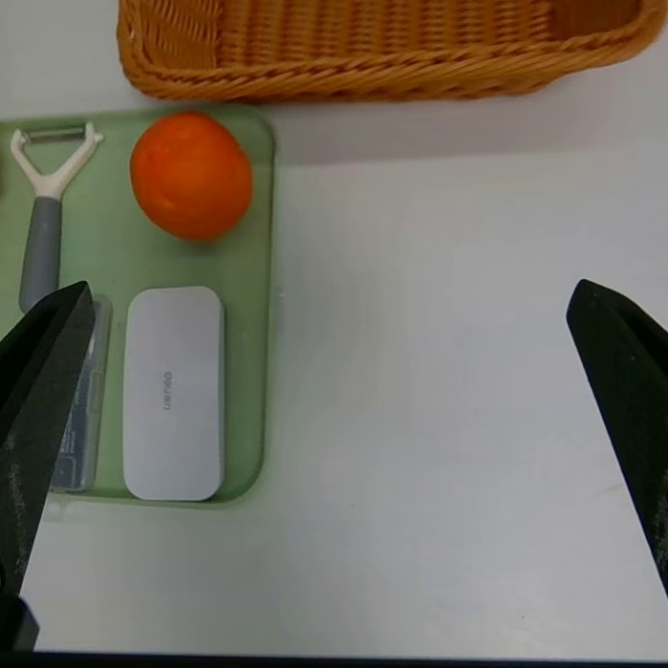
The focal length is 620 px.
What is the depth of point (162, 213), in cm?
36.5
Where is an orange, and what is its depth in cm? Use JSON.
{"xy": [191, 177], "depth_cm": 35.6}
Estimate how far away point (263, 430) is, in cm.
39.1
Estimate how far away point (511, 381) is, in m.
0.377
